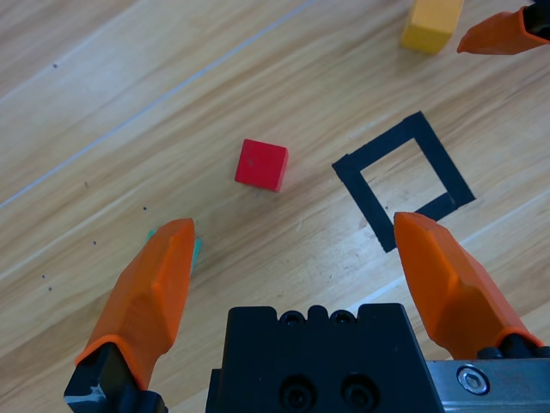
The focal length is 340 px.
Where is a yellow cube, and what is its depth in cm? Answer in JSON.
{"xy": [432, 21], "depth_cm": 29.4}
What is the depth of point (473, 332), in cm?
9.2
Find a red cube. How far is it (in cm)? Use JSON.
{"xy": [262, 161], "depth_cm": 30.5}
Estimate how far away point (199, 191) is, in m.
0.351
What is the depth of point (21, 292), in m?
0.366
